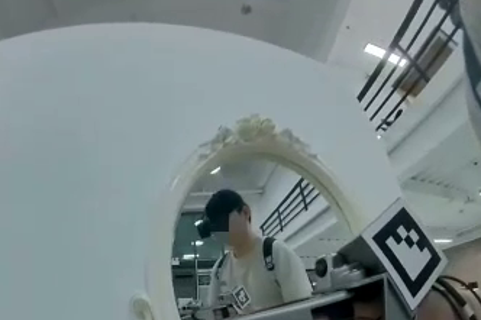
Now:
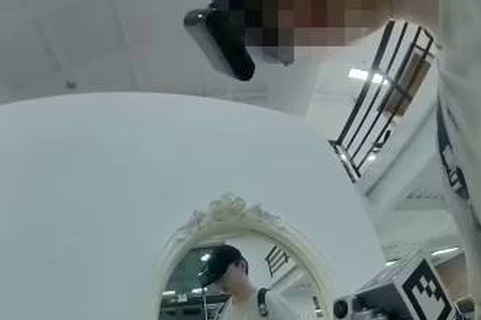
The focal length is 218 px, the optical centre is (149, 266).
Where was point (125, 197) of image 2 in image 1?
[135, 117]
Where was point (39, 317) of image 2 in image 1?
[31, 248]
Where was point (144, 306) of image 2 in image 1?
[159, 228]
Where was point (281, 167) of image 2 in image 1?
[308, 102]
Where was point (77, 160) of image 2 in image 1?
[80, 83]
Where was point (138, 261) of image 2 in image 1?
[151, 181]
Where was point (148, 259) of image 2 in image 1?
[163, 179]
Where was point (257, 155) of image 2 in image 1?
[282, 88]
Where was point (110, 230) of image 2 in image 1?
[118, 150]
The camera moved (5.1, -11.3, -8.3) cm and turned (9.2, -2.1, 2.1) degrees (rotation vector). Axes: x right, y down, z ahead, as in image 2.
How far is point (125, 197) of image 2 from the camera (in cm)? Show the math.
In image 1: (135, 117)
Lens distortion: too large to triangulate
Estimated depth ~ 73.8 cm
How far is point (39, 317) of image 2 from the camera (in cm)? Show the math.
In image 1: (31, 248)
Lens distortion: too large to triangulate
Estimated depth ~ 65.5 cm
